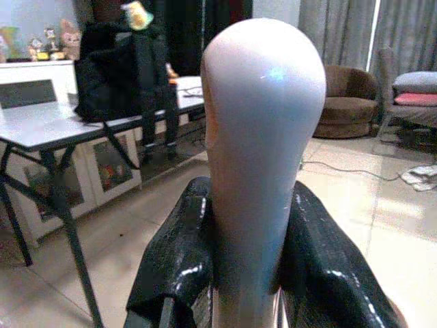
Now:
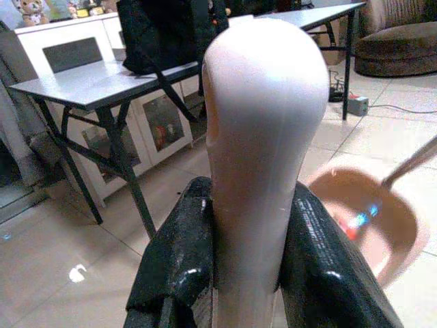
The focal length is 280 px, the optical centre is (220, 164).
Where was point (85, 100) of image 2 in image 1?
[30, 142]
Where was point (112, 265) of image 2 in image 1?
[35, 311]
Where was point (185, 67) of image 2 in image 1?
[131, 119]
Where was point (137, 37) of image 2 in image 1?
[89, 90]
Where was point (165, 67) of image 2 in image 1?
[113, 117]
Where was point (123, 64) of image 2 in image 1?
[75, 110]
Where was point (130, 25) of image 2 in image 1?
[82, 81]
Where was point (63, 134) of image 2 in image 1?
[2, 170]
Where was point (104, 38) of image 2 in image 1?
[60, 82]
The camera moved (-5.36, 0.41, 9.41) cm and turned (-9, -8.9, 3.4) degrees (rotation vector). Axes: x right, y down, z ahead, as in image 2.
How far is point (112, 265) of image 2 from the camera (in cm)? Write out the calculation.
Same point in image 1: (35, 311)
Lens distortion: small
Corrected for the turn = (35, 311) rotated by (9, 8.9, -3.4) degrees = (108, 258)
Shift in y = 258 - 265 = -7 px, too small to triangulate
Estimated depth ≈ 100.7 cm
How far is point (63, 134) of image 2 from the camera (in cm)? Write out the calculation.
Same point in image 1: (2, 170)
Lens distortion: small
Corrected for the turn = (2, 170) rotated by (9, 8.9, -3.4) degrees = (63, 138)
Shift in y = 138 - 134 = 4 px, too small to triangulate
Estimated depth ≈ 101.0 cm
